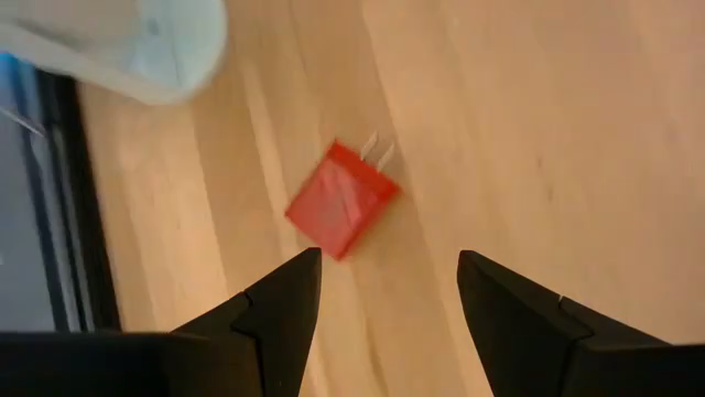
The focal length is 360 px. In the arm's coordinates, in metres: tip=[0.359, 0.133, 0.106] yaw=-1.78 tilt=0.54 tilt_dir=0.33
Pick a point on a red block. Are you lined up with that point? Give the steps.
Red block: at (343, 199)
Spot straight below the gripper: (426, 252)
Gap right in the image ≈ -0.043 m
Gap up in the image ≈ 0.031 m
Image right, in the arm's axes = (cos(yaw), sin(yaw)) = (cos(-1.78), sin(-1.78)) = (-0.208, -0.978)
Image up, in the arm's axes = (-sin(yaw), cos(yaw)) = (0.978, -0.208)
Move = gap right × image right + gap up × image up = -0.043 × (-0.208, -0.978) + 0.031 × (0.978, -0.208) = (0.039, 0.036) m
Goal = tip + move = (0.359, 0.133) + (0.039, 0.036) = (0.398, 0.169) m
Length of the move = √(0.039² + 0.036²) = 0.053 m
Lined up (within 0.02 m)? 0.053 ≥ 0.02, so no
